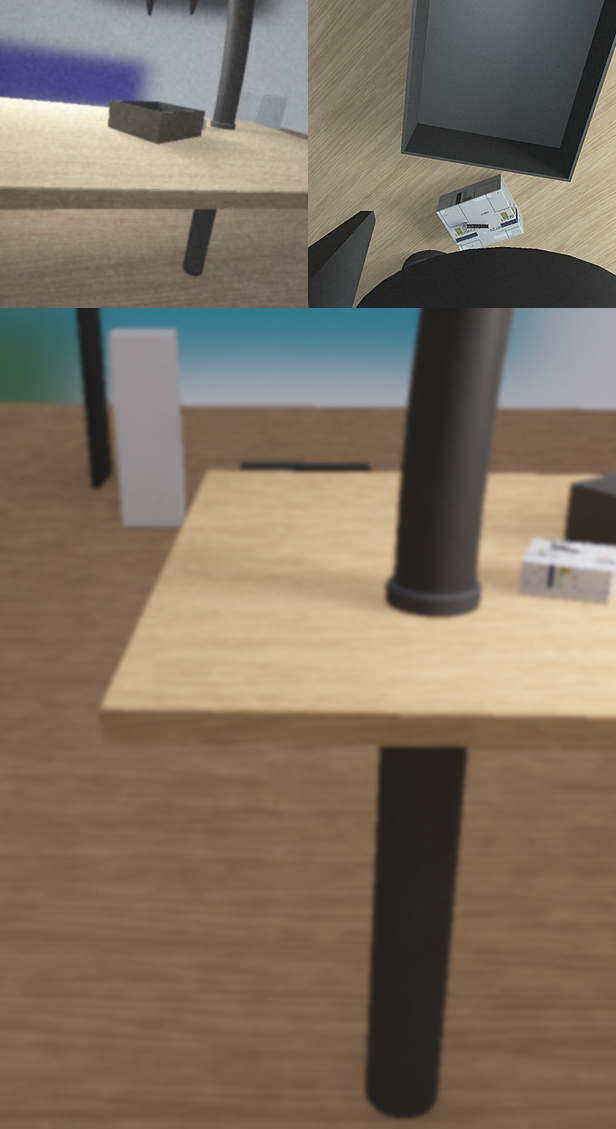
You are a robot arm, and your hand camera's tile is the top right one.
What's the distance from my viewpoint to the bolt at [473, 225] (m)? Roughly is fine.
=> 0.46 m
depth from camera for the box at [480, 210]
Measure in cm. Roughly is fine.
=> 46 cm
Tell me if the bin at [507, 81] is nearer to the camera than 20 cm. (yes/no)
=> No
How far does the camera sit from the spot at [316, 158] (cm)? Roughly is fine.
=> 49 cm
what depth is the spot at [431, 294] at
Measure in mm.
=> 73 mm
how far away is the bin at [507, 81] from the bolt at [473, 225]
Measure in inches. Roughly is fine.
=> 7 in
